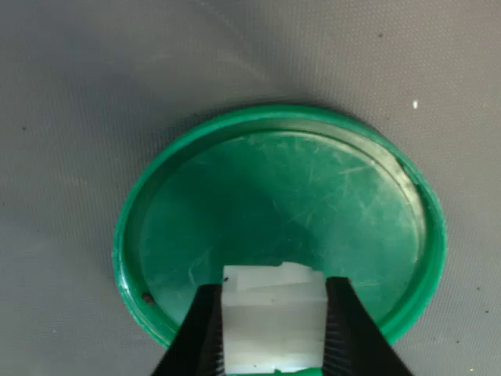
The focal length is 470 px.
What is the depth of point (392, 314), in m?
0.141
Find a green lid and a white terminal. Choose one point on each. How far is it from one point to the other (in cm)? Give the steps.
Green lid: pixel (314, 204), depth ≈ 12.5 cm
White terminal: pixel (272, 320), depth ≈ 11.1 cm
Difference in the image plane ≈ 2.9 cm
Depth difference = 12.5 − 11.1 = 1.4 cm
Straight-line distance = √(difference in the image plane² + depth difference²) = √(2.9² + 1.4²) = 3.2 cm
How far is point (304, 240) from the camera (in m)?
0.130
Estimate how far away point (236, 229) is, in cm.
12.8
